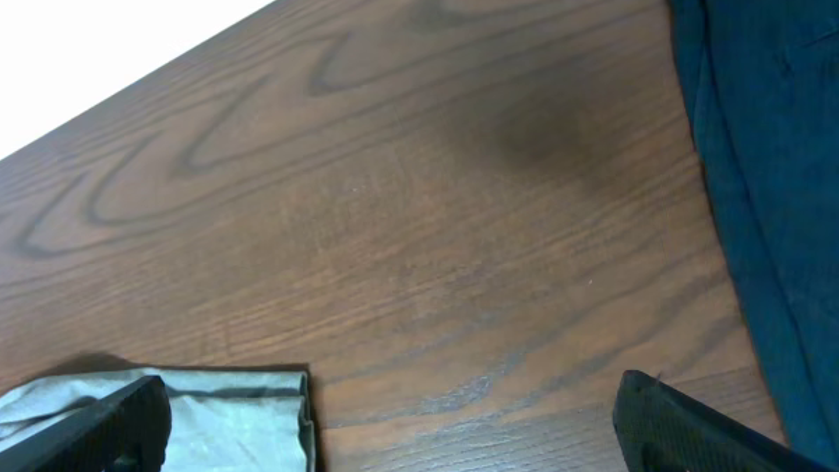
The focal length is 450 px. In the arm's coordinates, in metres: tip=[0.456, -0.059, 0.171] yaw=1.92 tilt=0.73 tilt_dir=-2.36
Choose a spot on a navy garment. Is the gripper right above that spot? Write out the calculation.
Navy garment: pixel (757, 42)
Where the gripper would land: (499, 371)
Offset right in the image ≈ 0.141 m
Offset up in the image ≈ 0.168 m
Image right, in the arm's axes = (cos(yaw), sin(yaw)) = (cos(1.92), sin(1.92)) = (-0.342, 0.940)
Image up, in the arm's axes = (-sin(yaw), cos(yaw)) = (-0.940, -0.342)
Move = offset right × image right + offset up × image up = 0.141 × (-0.342, 0.940) + 0.168 × (-0.940, -0.342) = (-0.206, 0.075) m
Goal = tip + move = (0.456, -0.059) + (-0.206, 0.075) = (0.250, 0.016) m
Distance to move = √((-0.206)² + 0.075²) = 0.219 m
Lined up (within 0.02 m)? 0.219 ≥ 0.02, so no
